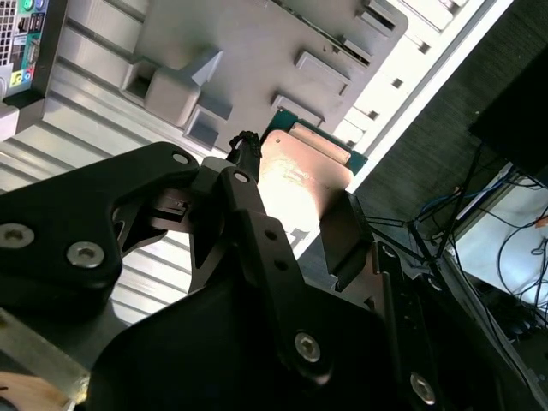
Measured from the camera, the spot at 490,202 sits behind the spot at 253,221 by 1.153 metres.
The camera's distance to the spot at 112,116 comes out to 0.373 metres.
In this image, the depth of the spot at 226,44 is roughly 0.327 metres.
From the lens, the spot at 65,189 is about 0.077 metres away.
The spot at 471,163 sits 1.316 metres from the camera.
